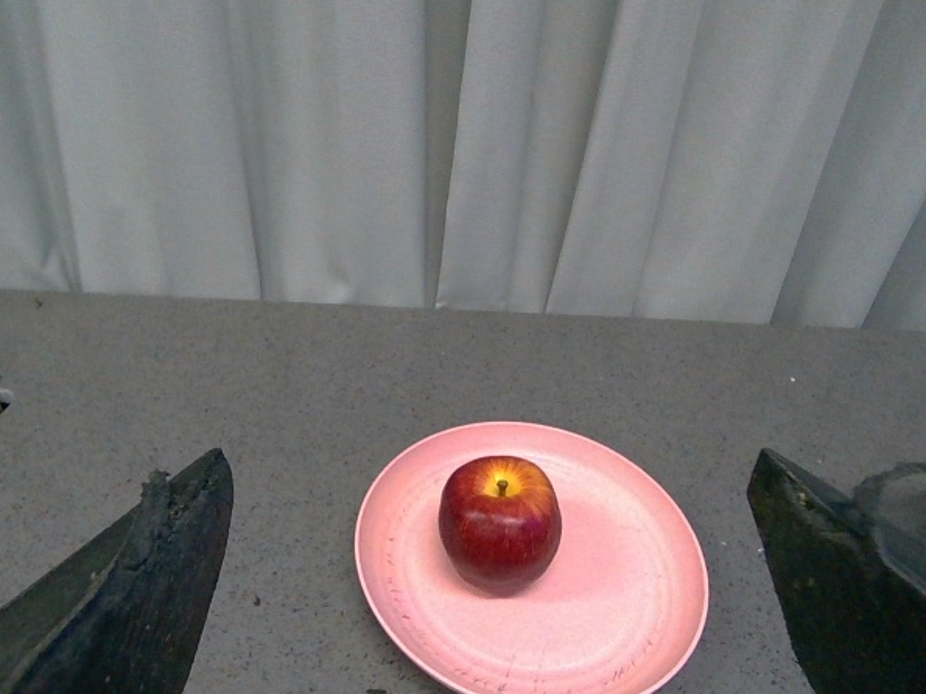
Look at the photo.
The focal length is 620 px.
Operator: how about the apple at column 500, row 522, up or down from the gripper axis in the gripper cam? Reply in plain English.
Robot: Down, in its own frame.
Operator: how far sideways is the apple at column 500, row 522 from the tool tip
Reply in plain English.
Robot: 3.3cm right.
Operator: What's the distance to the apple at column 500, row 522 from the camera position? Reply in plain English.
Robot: Roughly 36.3cm.
